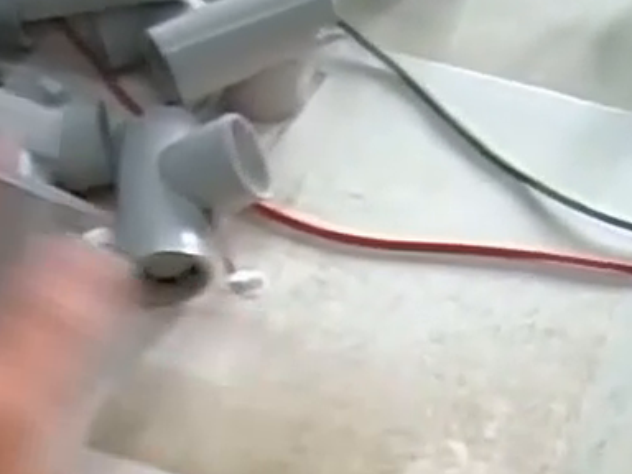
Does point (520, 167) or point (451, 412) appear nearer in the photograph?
point (451, 412)

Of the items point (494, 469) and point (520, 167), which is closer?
point (494, 469)

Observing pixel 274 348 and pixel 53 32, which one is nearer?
pixel 274 348

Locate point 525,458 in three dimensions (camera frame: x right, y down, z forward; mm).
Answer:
(73, 77, 403)

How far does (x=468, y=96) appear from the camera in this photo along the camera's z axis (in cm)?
51.1

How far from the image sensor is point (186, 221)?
451mm

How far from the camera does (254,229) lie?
47.7 centimetres

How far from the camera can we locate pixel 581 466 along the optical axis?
398 millimetres

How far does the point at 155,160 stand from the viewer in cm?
45.9

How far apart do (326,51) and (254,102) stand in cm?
5.5

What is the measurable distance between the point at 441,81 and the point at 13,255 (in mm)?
242

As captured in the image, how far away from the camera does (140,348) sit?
0.45 meters

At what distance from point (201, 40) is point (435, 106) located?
0.349ft

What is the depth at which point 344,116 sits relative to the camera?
1.679 ft

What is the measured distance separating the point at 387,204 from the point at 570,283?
0.08 meters

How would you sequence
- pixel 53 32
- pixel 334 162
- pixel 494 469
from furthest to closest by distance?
pixel 53 32 > pixel 334 162 > pixel 494 469

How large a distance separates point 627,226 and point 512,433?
0.11 meters

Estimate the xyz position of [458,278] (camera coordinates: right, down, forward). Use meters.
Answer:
(0.056, 0.017, 0.456)

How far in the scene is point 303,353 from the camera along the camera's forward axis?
441mm

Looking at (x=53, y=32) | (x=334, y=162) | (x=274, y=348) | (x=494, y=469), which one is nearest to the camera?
(x=494, y=469)

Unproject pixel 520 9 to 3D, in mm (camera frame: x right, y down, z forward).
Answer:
(97, -109, 546)

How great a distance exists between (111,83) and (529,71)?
0.19m

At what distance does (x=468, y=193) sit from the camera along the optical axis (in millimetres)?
481
